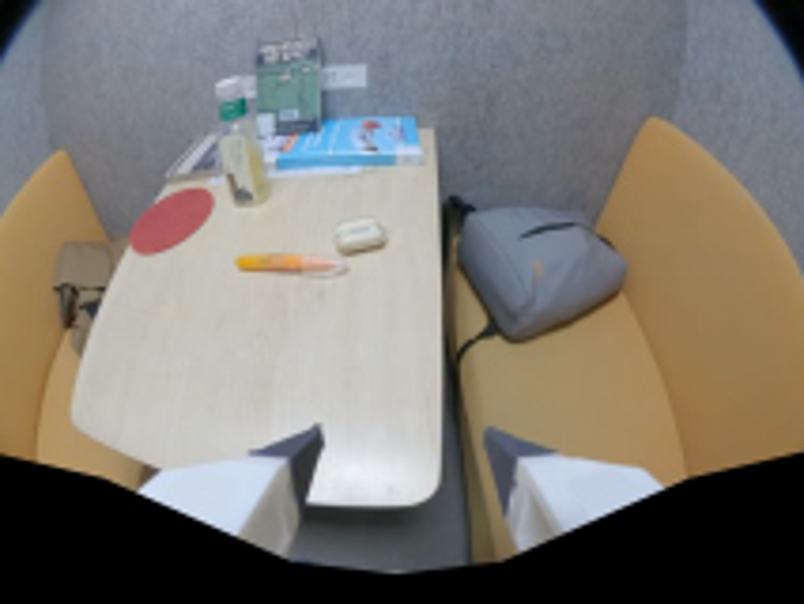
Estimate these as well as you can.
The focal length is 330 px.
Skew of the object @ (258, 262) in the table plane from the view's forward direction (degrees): 90
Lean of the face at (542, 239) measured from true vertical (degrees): 82
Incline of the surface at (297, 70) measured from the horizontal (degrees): 74
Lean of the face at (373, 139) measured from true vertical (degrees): 88
